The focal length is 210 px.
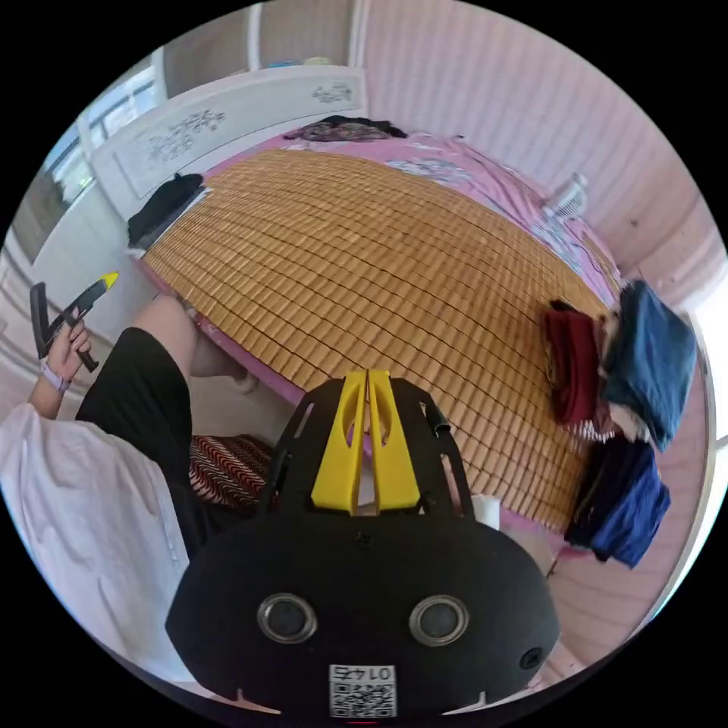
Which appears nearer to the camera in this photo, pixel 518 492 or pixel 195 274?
pixel 518 492

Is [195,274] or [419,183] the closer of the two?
[195,274]

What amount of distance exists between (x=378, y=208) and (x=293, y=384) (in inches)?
20.48

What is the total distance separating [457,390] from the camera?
0.338 m

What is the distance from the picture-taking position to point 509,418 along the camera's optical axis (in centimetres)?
32.7

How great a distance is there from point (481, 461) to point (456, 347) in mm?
202

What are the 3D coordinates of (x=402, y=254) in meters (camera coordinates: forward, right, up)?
(0.426, 0.083, 0.263)

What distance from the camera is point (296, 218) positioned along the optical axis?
1.483ft

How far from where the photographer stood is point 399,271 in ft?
1.336

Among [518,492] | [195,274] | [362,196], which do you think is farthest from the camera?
[362,196]

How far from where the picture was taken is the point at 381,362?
1.127 ft

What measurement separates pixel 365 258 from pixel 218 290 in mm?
326

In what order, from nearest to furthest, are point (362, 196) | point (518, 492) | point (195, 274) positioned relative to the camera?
point (518, 492) < point (195, 274) < point (362, 196)

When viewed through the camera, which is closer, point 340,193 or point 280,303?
point 280,303

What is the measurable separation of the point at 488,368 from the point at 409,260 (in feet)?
0.916

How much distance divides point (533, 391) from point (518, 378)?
47 millimetres

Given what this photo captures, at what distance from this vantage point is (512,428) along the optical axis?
322mm

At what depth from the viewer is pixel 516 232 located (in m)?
0.522

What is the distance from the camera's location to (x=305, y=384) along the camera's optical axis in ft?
1.074

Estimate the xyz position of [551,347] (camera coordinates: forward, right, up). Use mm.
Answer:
(351, 402, 54)

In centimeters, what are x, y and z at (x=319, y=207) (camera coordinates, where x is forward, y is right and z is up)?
(47.4, -12.4, 45.3)

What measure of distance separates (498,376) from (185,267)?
771 mm

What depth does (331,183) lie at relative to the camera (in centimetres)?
52.2
